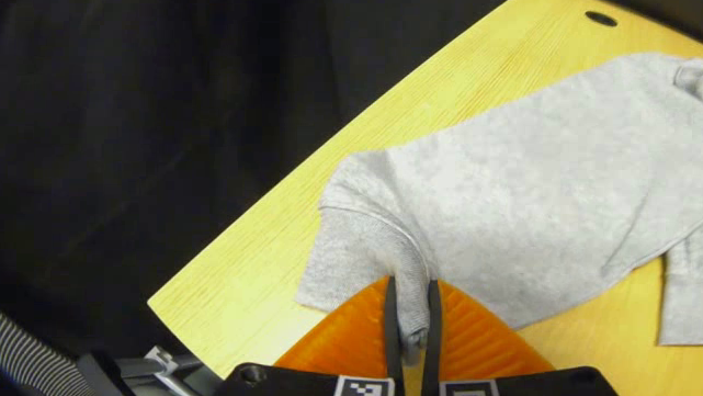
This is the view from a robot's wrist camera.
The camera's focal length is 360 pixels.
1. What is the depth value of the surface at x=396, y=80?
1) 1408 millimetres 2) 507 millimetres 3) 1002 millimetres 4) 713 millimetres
4
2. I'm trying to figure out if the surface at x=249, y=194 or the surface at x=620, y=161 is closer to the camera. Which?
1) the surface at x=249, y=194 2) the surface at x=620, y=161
2
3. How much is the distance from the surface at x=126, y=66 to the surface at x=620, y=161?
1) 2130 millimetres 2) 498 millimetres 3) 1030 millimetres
2
